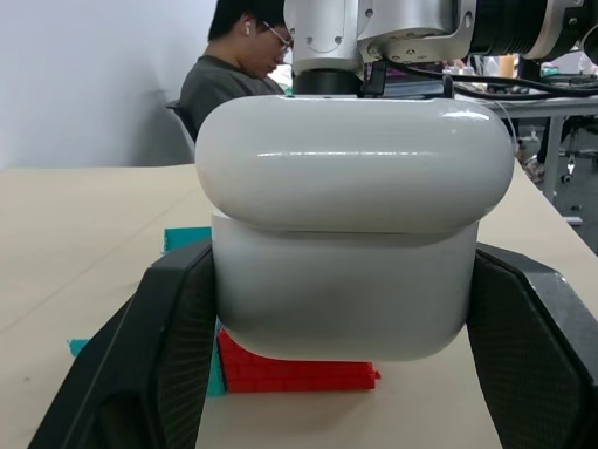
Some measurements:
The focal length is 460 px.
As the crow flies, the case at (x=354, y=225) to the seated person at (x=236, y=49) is 39.7 inches.
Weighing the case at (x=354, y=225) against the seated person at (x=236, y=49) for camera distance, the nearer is the case.
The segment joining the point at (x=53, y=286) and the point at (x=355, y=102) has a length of 16.2 inches.
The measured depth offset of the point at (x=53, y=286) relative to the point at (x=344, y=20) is 4.7 inches.
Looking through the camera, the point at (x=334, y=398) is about 10.0 inches away.
